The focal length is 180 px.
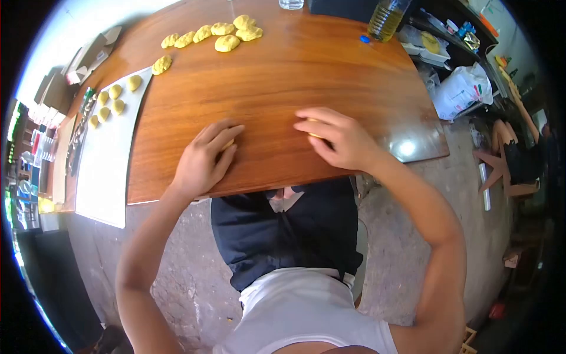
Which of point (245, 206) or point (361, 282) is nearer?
point (245, 206)

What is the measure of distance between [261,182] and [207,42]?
415 mm

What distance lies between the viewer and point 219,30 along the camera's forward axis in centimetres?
35.2

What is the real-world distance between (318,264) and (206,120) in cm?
43.7

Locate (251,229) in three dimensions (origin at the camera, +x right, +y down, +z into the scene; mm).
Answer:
(-84, 143, 466)

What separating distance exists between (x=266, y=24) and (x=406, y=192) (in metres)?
0.545

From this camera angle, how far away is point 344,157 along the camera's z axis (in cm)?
27.2

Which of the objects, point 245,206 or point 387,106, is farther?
point 245,206

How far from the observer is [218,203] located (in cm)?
48.6

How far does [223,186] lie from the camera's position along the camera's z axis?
31.6 cm

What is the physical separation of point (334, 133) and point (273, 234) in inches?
12.06

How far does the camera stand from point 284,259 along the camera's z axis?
0.427 meters

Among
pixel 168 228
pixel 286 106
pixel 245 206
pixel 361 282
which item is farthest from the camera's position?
pixel 361 282

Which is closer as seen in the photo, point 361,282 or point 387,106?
point 387,106

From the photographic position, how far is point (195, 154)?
26.2cm

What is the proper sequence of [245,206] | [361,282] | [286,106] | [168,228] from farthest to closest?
[361,282] → [245,206] → [286,106] → [168,228]

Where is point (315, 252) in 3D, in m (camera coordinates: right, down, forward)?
(0.086, 0.204, 0.445)

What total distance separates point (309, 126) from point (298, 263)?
1.100 feet

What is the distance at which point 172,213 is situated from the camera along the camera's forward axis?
0.267 metres

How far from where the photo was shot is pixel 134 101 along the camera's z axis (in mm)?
328

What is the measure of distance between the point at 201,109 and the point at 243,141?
11.9cm

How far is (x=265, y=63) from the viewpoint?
349 mm

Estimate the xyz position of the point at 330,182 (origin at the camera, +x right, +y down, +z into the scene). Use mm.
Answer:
(138, 20, 515)
